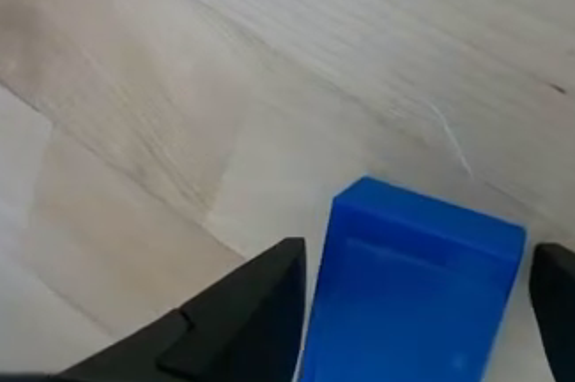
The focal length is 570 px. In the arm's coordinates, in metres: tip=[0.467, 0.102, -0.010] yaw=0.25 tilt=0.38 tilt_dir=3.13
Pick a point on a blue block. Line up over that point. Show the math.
Blue block: at (421, 257)
Where the gripper would land: (419, 264)
Offset right in the image ≈ 0.005 m
Offset up in the image ≈ 0.008 m
Image right, in the arm's axes = (cos(yaw), sin(yaw)) = (cos(0.25), sin(0.25)) = (0.969, 0.247)
Image up, in the arm's axes = (-sin(yaw), cos(yaw)) = (-0.247, 0.969)
Move = offset right × image right + offset up × image up = 0.005 × (0.969, 0.247) + 0.008 × (-0.247, 0.969) = (0.003, 0.009) m
Target = tip + move = (0.467, 0.102) + (0.003, 0.009) = (0.470, 0.111) m
Length of the move = √(0.003² + 0.009²) = 0.009 m
Already lined up (within 0.02 m)? 0.009 < 0.02, so yes
